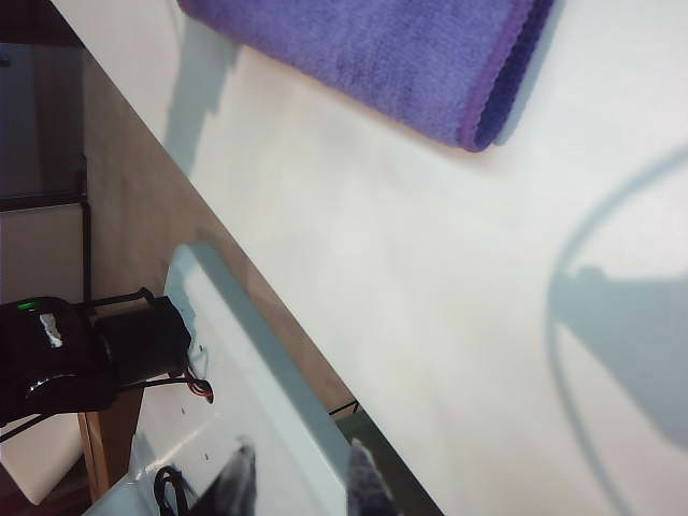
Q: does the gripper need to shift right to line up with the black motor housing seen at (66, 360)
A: No.
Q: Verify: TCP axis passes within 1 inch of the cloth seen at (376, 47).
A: No.
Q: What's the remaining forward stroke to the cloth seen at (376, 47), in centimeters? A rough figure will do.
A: 12
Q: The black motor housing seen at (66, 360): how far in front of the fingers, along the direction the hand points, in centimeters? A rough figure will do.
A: 18
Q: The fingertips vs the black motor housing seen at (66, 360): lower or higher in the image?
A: Lower.
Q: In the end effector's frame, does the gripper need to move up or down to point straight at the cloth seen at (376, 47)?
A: up
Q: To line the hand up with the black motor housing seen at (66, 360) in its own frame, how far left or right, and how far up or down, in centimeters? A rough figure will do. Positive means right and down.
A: (-19, 15)
